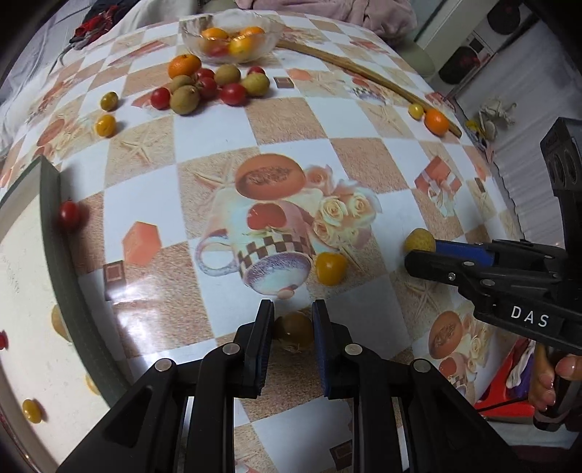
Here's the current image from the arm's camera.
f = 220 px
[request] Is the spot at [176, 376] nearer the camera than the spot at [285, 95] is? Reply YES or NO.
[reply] YES
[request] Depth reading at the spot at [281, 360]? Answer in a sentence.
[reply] The camera sees the spot at [281, 360] at a depth of 128 mm.
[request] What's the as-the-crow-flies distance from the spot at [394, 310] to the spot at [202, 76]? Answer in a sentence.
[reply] The straight-line distance between the spot at [394, 310] and the spot at [202, 76] is 273 mm.
